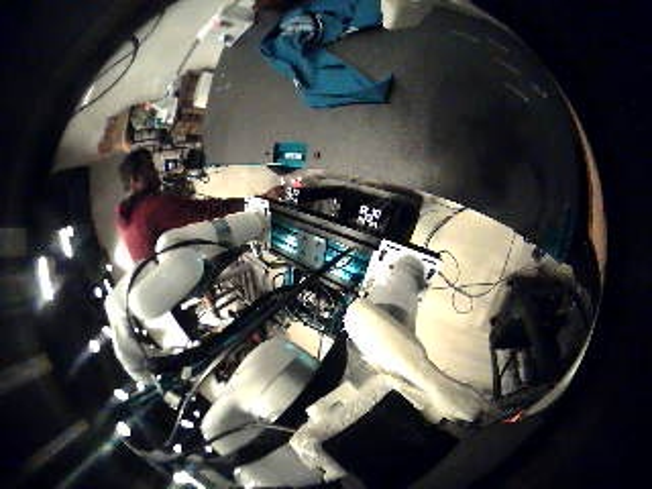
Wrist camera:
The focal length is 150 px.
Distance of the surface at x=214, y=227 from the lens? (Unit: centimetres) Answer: 35 cm
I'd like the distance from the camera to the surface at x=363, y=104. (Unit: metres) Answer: 0.18 m
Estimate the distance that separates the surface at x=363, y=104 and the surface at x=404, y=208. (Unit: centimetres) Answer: 53 cm
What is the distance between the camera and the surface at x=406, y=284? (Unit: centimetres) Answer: 25 cm
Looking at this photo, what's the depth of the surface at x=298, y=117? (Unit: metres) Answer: 0.24 m
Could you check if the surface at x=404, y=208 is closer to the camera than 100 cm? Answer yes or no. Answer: yes
